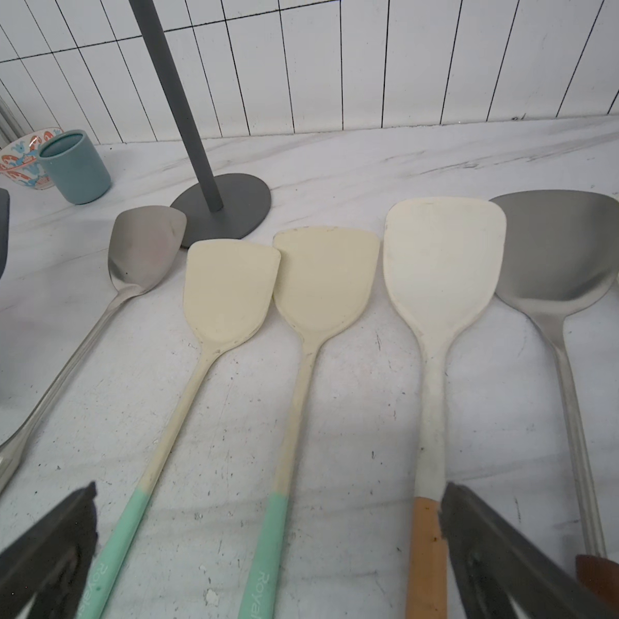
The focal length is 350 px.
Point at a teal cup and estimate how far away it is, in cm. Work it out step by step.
Location: (66, 156)
Edge pixels: (55, 136), (96, 198)
Apparent size = √((96 - 55)² + (198 - 136)²) = 74 px
Physical size ≈ 10.3 cm
Distance = focal length · physical size / apparent size = 350 · 10.3 / 74 = 48.7 cm
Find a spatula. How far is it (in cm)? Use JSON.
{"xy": [444, 235], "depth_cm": 28.8}
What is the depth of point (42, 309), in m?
0.399
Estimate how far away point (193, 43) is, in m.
0.502
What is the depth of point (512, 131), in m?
0.413
